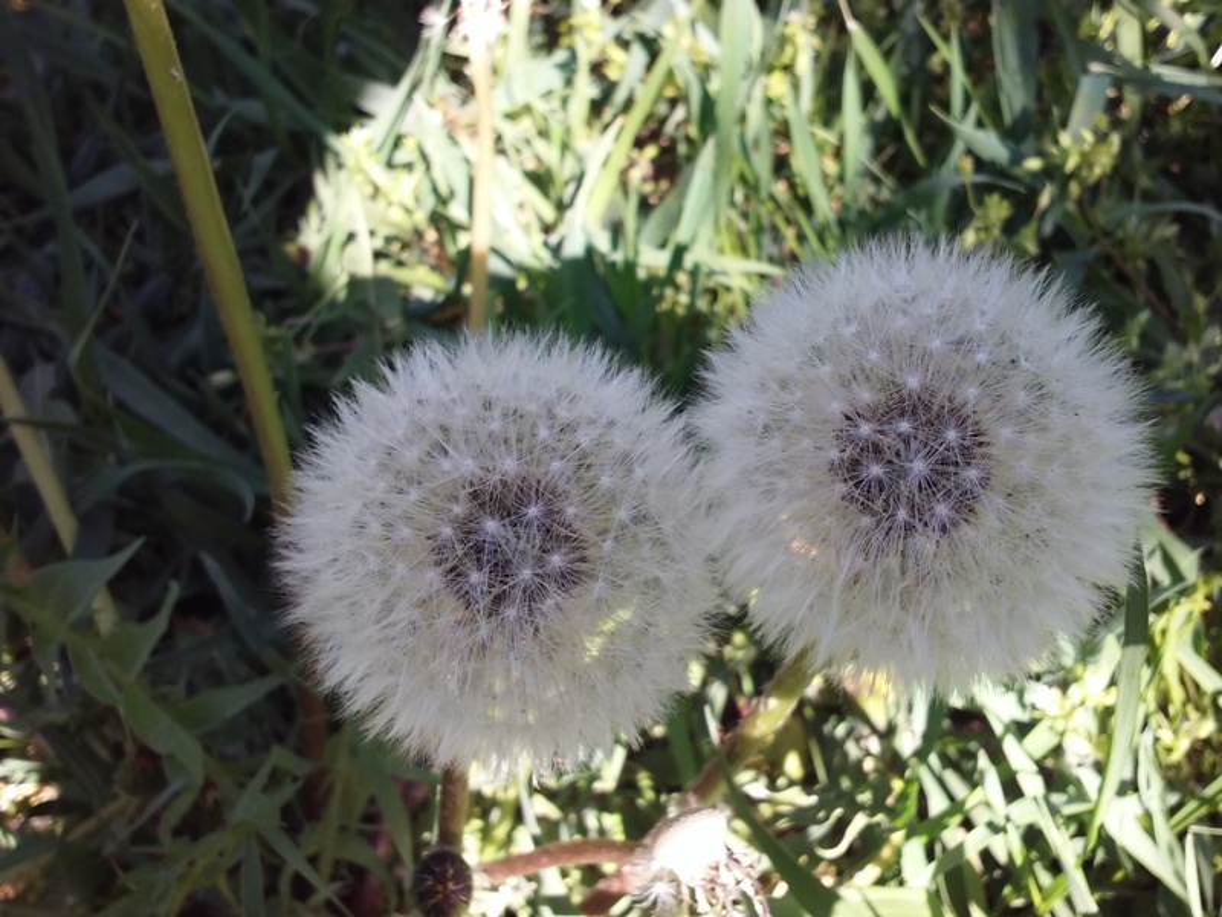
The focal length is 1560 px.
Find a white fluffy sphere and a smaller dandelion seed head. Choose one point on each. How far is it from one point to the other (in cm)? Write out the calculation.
White fluffy sphere: at (923, 463), depth ≈ 17.2 cm
Smaller dandelion seed head: at (498, 555), depth ≈ 17.8 cm
Difference across the image ≈ 4.8 cm
Depth difference = 17.8 − 17.2 = 0.6 cm
Total distance = √(difference across the image² + depth difference²) = √(4.8² + 0.6²) = 4.8 cm
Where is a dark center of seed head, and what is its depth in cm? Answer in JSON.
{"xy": [912, 462], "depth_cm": 17.3}
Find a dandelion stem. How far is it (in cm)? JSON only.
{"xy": [559, 858], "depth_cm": 20.6}
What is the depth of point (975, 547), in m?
0.17
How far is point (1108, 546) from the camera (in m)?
0.18
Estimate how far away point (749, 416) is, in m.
0.18
